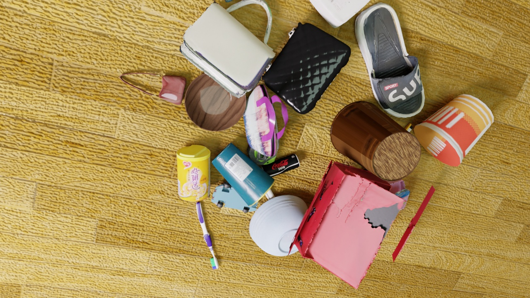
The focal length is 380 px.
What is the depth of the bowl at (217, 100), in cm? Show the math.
Opposite edges: (186, 89), (241, 117)
True span parallel to the image plane ~ 12.1 cm
Apparent span = sqrt((241 - 186)**2 + (117 - 89)**2) = 62 px
Distance = focal length * true span / apparent span = 380 * 12.1 / 62 = 74.2 cm
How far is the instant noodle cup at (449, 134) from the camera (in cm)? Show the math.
Opposite edges: (475, 97), (430, 154)
True span parallel to the image plane ~ 16.2 cm
Apparent span = sqrt((475 - 430)**2 + (154 - 97)**2) = 73 px
Distance = focal length * true span / apparent span = 380 * 16.2 / 73 = 84.3 cm
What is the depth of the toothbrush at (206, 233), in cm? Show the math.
Opposite edges: (196, 202), (216, 269)
True span parallel to the image plane ~ 16.0 cm
Apparent span = sqrt((216 - 196)**2 + (269 - 202)**2) = 70 px
Distance = focal length * true span / apparent span = 380 * 16.0 / 70 = 86.9 cm
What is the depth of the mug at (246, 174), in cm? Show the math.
Opposite edges: (220, 152), (264, 195)
True span parallel to the image plane ~ 12.7 cm
Apparent span = sqrt((264 - 220)**2 + (195 - 152)**2) = 62 px
Distance = focal length * true span / apparent span = 380 * 12.7 / 62 = 77.8 cm
